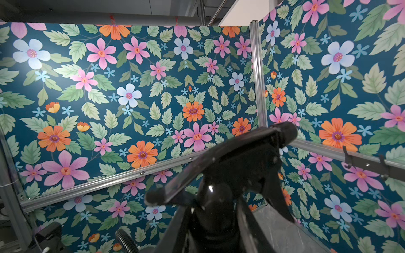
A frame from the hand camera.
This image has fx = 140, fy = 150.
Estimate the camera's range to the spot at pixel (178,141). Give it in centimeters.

Approx. 65.7 centimeters.

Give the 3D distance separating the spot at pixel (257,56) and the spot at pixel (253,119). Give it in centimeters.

Approx. 30.4 centimeters.

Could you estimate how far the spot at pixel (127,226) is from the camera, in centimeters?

Approx. 61.9 centimeters.

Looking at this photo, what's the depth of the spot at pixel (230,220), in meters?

Approx. 0.077 meters.

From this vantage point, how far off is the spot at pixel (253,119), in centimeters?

Approx. 79.7 centimeters.

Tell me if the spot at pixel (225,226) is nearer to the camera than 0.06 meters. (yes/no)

No.

